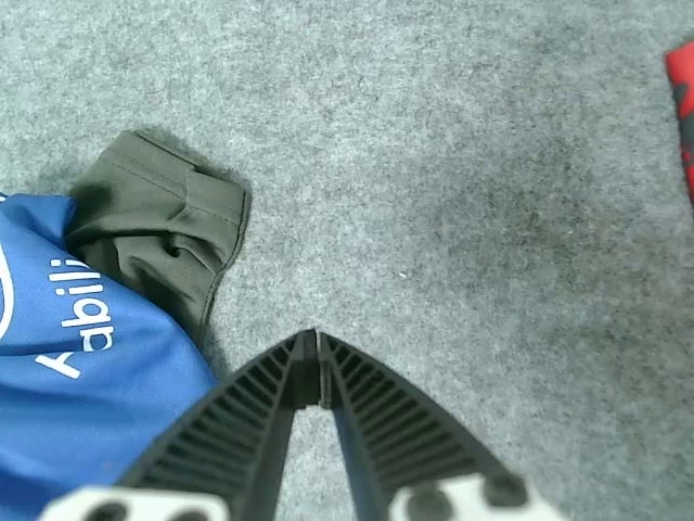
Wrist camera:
**Question:** teleop here, will the dark olive shirt @ (164, 232) fit between the pads at 200 millimeters open?
[A] No [B] Yes
**Answer:** B

**Question:** what is distance of the red shirt @ (682, 98) to the camera
[A] 373 millimeters [B] 204 millimeters [C] 112 millimeters [D] 681 millimeters
**Answer:** B

